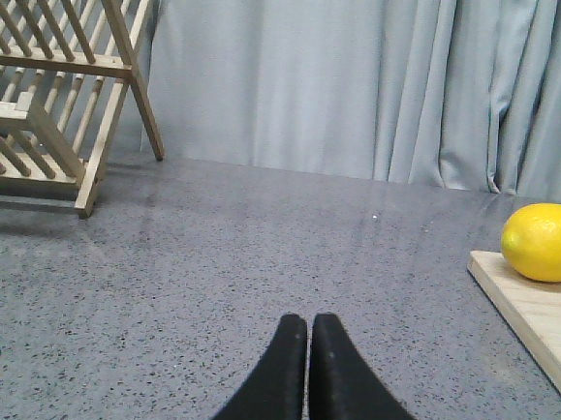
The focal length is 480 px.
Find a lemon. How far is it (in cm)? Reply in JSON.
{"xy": [552, 241], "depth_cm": 36.9}
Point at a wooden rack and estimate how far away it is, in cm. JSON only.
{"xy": [61, 45], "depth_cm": 51.0}
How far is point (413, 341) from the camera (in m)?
0.327
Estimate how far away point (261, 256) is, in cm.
43.1
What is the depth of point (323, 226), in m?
0.530
